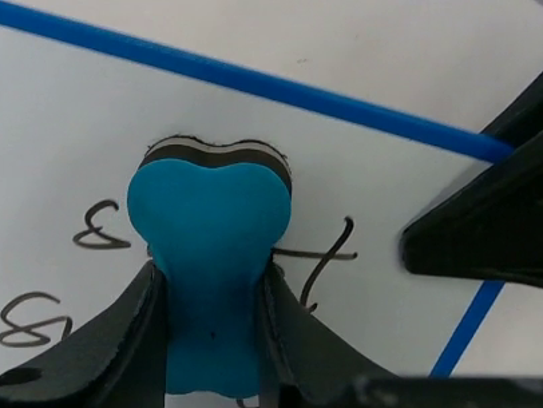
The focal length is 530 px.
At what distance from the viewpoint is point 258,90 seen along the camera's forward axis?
133mm

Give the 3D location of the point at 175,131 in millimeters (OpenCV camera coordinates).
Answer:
(-25, -19, 138)

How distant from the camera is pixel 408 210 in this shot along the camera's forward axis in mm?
142

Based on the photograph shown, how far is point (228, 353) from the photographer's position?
5.46 inches

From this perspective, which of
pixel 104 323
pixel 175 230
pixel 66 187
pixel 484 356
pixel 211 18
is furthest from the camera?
pixel 211 18

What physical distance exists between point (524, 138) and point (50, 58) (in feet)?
0.40

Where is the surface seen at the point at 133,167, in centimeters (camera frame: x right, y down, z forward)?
(-3.8, -1.0, 14.3)

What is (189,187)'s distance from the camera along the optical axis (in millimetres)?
119

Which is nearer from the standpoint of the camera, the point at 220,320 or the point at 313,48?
the point at 220,320

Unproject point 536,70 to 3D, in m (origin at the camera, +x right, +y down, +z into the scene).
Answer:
(0.191, -0.096, 0.393)

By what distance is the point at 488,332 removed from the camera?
308mm

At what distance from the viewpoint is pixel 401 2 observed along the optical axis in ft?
1.29

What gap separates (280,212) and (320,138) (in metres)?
0.03

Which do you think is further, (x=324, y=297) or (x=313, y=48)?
(x=313, y=48)

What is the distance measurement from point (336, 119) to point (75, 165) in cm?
7.2

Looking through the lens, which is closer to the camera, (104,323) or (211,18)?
(104,323)

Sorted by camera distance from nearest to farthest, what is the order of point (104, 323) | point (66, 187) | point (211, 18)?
1. point (104, 323)
2. point (66, 187)
3. point (211, 18)

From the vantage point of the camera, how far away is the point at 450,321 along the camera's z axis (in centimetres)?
15.3

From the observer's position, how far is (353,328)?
0.16 metres

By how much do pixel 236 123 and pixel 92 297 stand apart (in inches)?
2.88

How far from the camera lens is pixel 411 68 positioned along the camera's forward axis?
372mm

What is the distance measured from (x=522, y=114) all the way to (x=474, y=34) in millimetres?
291

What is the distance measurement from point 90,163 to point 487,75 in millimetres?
323
